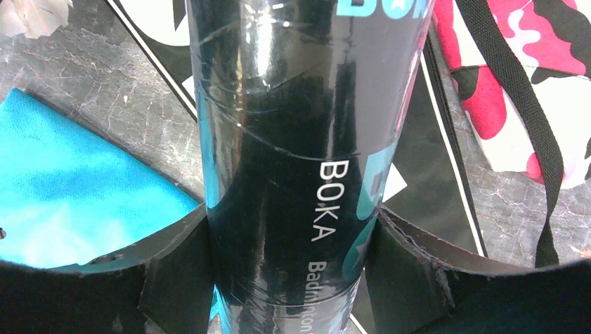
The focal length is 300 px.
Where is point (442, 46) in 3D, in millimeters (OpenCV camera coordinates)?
(120, -98, 246)

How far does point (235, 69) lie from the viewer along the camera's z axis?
6.2 cm

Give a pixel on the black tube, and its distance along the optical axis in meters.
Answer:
(294,139), 0.066 meters

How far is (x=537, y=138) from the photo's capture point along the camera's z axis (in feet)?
0.73

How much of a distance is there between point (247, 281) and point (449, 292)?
0.201 feet

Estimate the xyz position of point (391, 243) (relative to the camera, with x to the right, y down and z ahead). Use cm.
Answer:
(3.0, 2.4, 9.5)

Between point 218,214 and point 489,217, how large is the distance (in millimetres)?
272

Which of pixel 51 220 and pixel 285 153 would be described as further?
pixel 51 220

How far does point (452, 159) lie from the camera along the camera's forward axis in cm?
25.8

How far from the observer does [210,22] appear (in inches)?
2.38

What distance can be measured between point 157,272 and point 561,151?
27.7cm

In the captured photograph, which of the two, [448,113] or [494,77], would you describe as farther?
[448,113]

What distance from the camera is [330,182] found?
7.4cm

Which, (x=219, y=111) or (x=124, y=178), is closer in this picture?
(x=219, y=111)

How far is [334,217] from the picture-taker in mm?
81

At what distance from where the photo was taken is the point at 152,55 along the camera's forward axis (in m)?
0.23

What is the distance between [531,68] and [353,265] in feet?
0.74

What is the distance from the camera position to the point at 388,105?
0.07 meters
